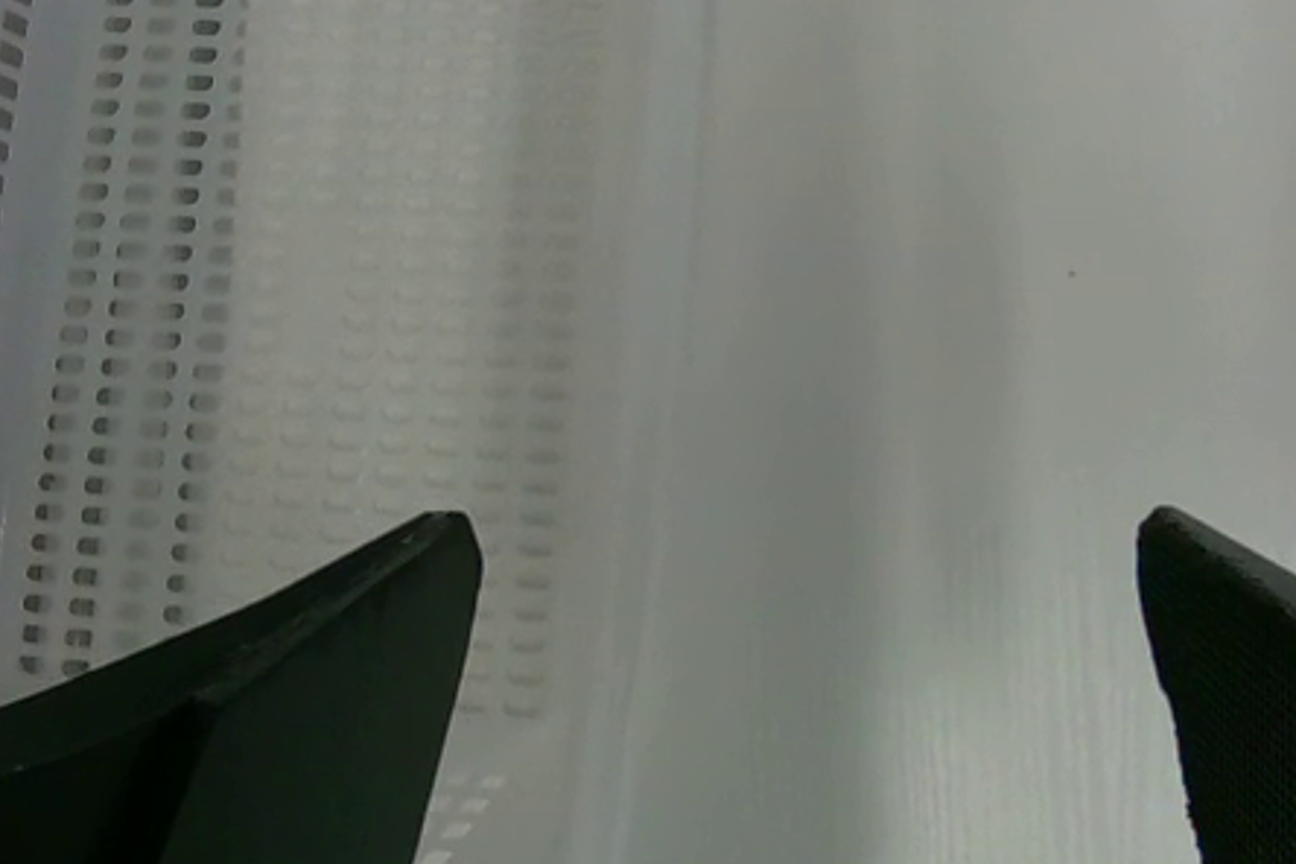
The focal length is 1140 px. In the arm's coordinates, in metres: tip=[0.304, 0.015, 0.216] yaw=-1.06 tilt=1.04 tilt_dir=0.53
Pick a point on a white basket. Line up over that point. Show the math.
White basket: at (270, 18)
Going straight down, the gripper lands at: (821, 567)
Error right in the image: about -0.181 m
Error up in the image: about 0.177 m
Image right, in the arm's axes = (cos(yaw), sin(yaw)) = (cos(-1.06), sin(-1.06)) = (0.489, -0.872)
Image up, in the arm's axes = (-sin(yaw), cos(yaw)) = (0.872, 0.489)
Move = error right * image right + error up * image up = -0.181 * (0.489, -0.872) + 0.177 * (0.872, 0.489) = (0.066, 0.244) m
Target = tip + move = (0.304, 0.015) + (0.066, 0.244) = (0.370, 0.259) m
Distance to move = sqrt(0.066^2 + 0.244^2) = 0.253 m
Lined up before the move (within 0.02 m)? 0.253 >= 0.02, so no
